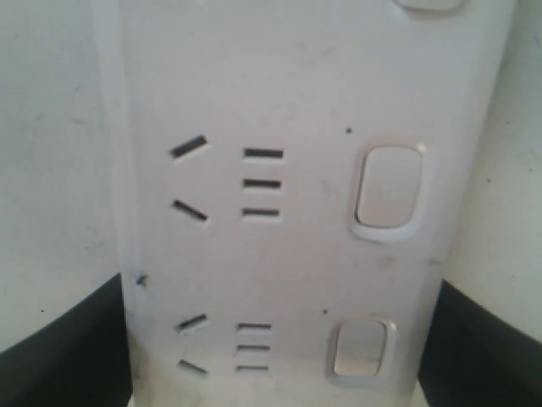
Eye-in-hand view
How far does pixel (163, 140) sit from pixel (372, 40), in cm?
4
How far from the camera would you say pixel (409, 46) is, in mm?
64
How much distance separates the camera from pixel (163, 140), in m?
0.07
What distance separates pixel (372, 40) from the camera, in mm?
63
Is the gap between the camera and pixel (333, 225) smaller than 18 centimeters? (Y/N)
Y
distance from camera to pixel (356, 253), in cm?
8
